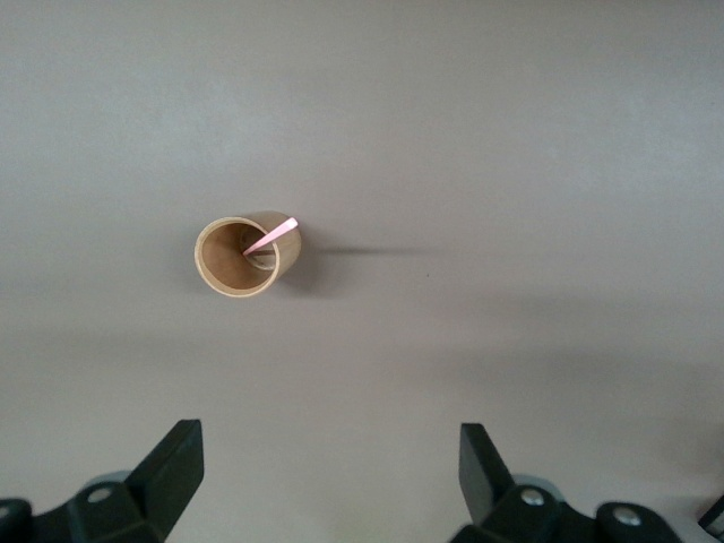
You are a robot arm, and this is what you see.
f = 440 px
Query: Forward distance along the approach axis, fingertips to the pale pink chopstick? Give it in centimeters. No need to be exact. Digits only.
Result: 31
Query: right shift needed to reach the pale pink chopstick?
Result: Nope.
